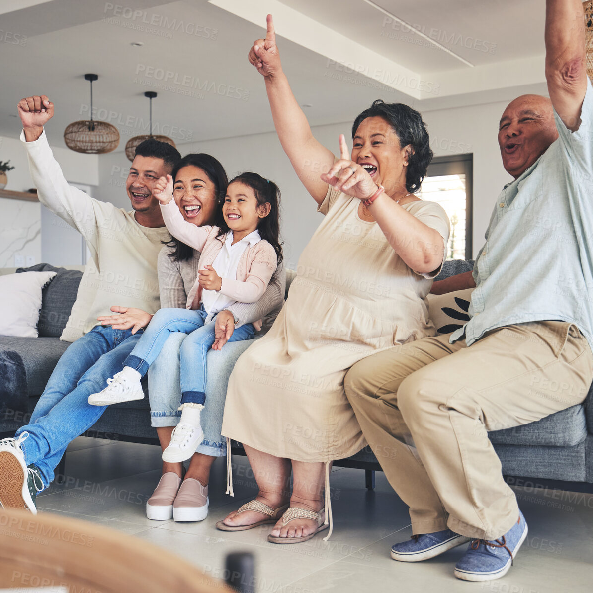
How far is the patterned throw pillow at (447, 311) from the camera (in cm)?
220.1
